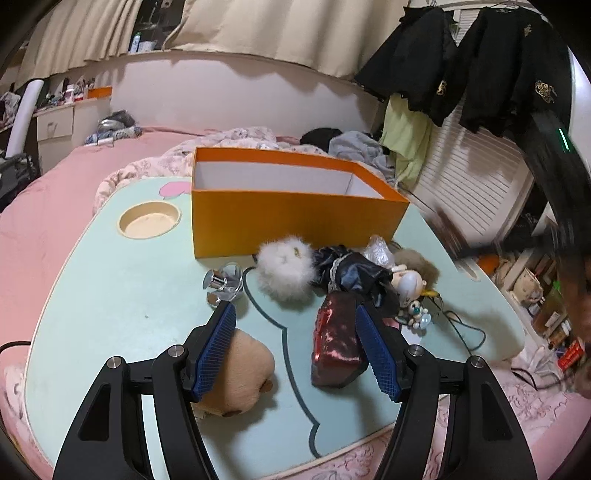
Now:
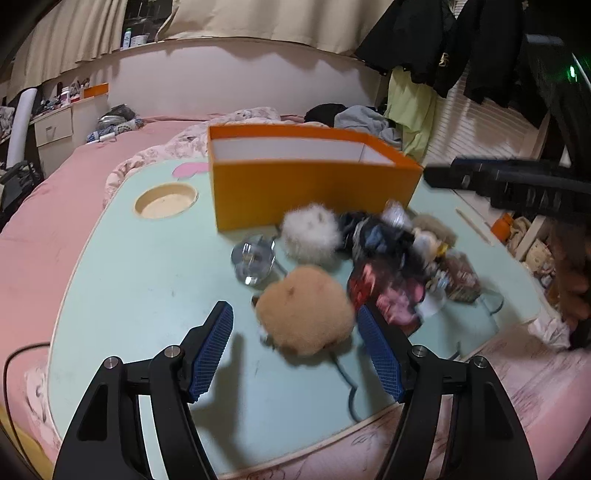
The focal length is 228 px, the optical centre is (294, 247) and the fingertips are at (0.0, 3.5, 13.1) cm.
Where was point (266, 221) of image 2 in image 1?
[243, 250]
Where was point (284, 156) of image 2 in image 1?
[270, 182]
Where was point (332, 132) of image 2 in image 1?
[321, 160]
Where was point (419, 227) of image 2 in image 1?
[400, 264]
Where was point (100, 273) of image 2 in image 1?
[80, 286]
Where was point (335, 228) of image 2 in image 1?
[311, 264]
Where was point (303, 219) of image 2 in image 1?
[278, 252]
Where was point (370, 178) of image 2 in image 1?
[355, 210]
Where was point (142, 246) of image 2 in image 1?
[121, 265]
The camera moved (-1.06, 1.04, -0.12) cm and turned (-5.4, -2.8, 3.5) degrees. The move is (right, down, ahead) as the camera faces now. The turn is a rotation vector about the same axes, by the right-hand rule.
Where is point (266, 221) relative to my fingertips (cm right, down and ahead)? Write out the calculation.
In image 1: (243, 250)
Lens distortion: small
With the camera's turn undone = (243, 250) rotated by (5.4, 2.8, -3.5) degrees = (254, 231)
Disparity in x = 254 − 266 = -12 px
Pixels from centre = 254 − 294 = -40 px
Depth = (focal length × move right − pixels from centre × move ahead) / disparity = (228 × (-1.06) − (-40) × (-0.12)) / (-12) = (-241.68 − 4.8) / (-12) = -246.48 / (-12) = 20.5 cm
Right of the camera = (x − centre x) × depth / focal length = (266 − 294) × 20.5 / 228 = -2.5 cm
Down from the camera = (y − centre y) × depth / focal length = (221 − 247) × 20.5 / 228 = -2.3 cm
From the fingertips = (right, down, depth) − fingertips = (-2.5, -2.3, 20.5) − (0.0, 3.5, 13.1) = (-2.5, -5.8, 7.4) cm
Between the fingers? no
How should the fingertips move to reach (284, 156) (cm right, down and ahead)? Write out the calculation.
In image 1: (270, 182)
Lens distortion: small
With the camera's turn undone = (270, 182) rotated by (5.4, 2.8, -3.5) degrees = (276, 160)
Disparity in x = 276 − 284 = -8 px, too small to triangulate
Depth ≈ 29.0 cm
Right of the camera ≈ -1.3 cm
Down from the camera ≈ -12.4 cm
From the fingertips = (right, down, depth) − fingertips = (-1.3, -12.4, 29.0) − (0.0, 3.5, 13.1) = (-1.3, -15.9, 15.9) cm
Between the fingers? no
